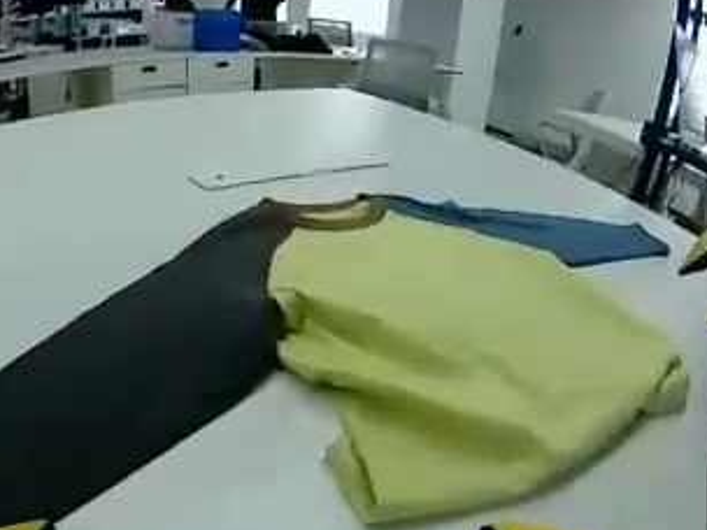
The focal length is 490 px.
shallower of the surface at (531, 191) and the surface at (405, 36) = the surface at (531, 191)
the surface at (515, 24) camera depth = 464 cm
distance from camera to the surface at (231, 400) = 26 cm
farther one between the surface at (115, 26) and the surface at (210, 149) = the surface at (115, 26)
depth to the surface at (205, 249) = 39 cm
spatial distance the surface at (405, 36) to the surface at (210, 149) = 436 cm
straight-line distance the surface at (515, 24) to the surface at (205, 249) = 533 cm
